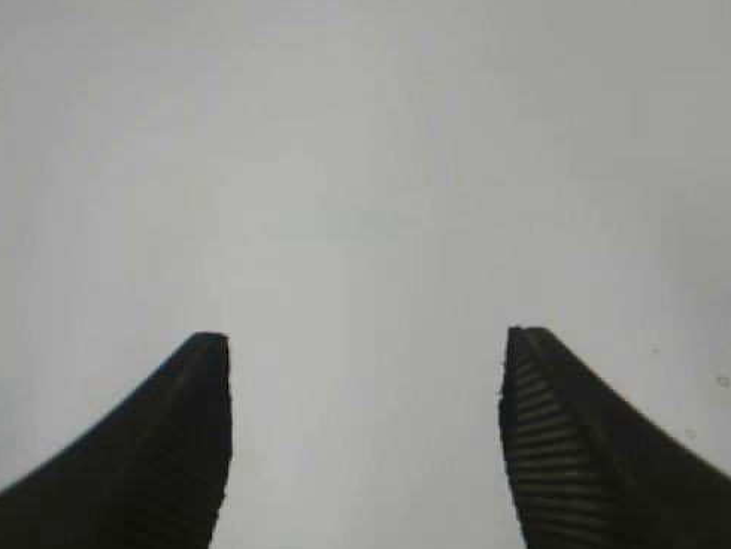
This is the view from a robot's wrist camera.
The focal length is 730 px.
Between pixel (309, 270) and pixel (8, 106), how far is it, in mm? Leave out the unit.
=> 247
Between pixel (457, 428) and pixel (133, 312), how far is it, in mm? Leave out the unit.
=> 182
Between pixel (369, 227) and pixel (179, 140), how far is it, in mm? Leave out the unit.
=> 142
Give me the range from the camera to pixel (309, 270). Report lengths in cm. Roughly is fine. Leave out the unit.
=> 41
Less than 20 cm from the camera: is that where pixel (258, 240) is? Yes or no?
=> No
